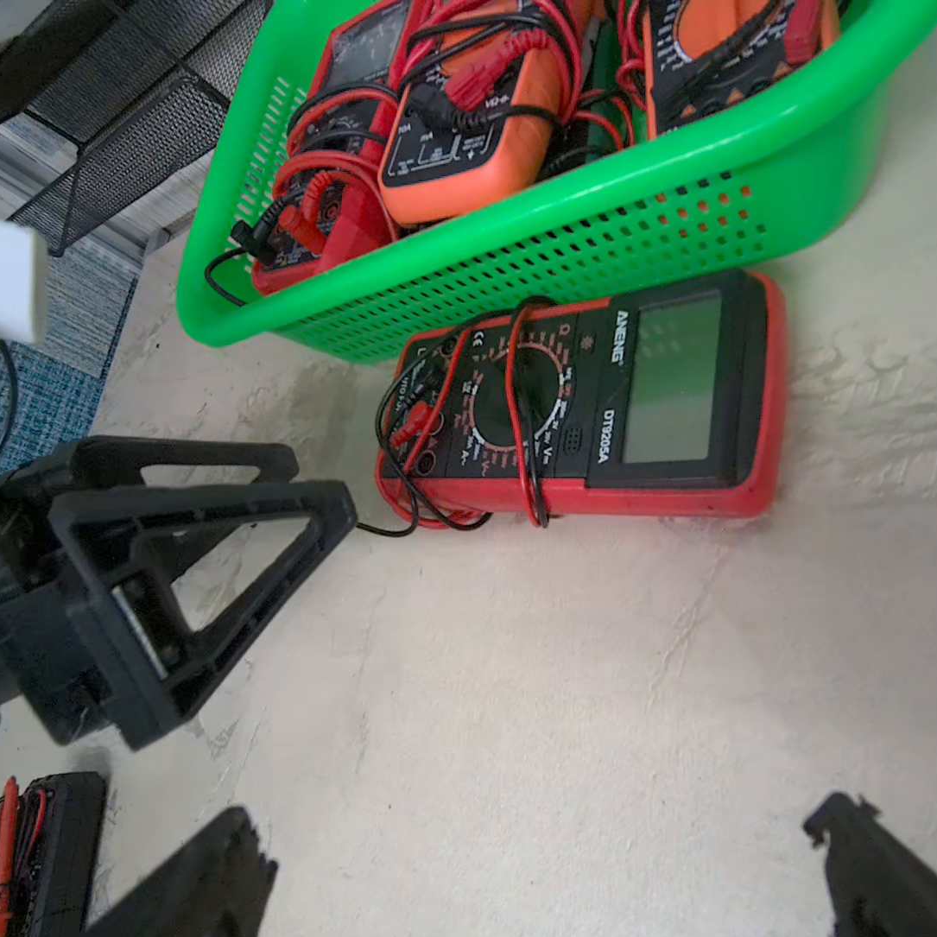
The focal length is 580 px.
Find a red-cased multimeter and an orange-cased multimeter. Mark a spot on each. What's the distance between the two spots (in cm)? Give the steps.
Red-cased multimeter: pixel (649, 376), depth ≈ 22.5 cm
Orange-cased multimeter: pixel (500, 52), depth ≈ 24.1 cm
Gap across the image ≈ 14.1 cm
Depth gap = 24.1 − 22.5 = 1.6 cm
Distance = √(gap across the image² + depth gap²) = √(14.1² + 1.6²) = 14.2 cm
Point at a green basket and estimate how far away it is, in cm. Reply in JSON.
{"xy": [731, 192], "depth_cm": 19.8}
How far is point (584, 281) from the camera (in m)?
0.256
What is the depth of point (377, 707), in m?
0.298
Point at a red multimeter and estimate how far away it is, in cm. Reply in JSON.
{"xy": [327, 221], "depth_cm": 29.2}
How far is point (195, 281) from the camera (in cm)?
32.7
